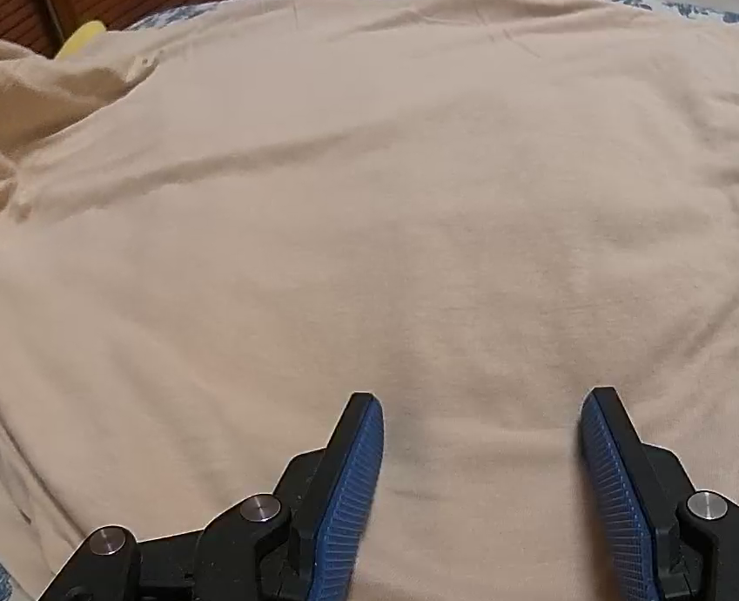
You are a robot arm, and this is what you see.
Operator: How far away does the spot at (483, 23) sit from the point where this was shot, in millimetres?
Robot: Close to 277 millimetres.
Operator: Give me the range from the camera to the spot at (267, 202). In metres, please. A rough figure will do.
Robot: Depth: 0.20 metres.
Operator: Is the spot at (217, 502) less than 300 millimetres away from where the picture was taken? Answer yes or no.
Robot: Yes.
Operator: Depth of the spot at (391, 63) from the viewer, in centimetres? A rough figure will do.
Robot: The spot at (391, 63) sits about 26 centimetres away.
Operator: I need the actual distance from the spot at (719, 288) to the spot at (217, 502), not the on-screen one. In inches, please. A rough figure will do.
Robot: Straight line: 5 inches.
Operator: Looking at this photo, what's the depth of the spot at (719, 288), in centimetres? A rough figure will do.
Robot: Roughly 12 centimetres.
